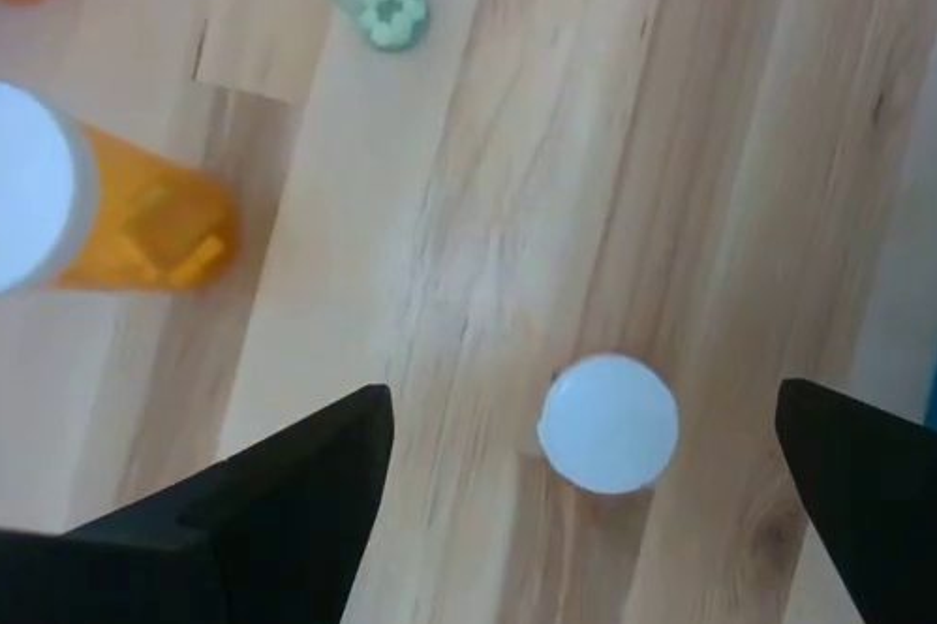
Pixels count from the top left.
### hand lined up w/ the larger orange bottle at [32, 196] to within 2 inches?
no

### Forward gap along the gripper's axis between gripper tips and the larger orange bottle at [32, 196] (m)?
0.021 metres

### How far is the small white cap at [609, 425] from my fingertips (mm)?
6 millimetres

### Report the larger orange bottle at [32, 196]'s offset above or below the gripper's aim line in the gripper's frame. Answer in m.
up: 0.035 metres

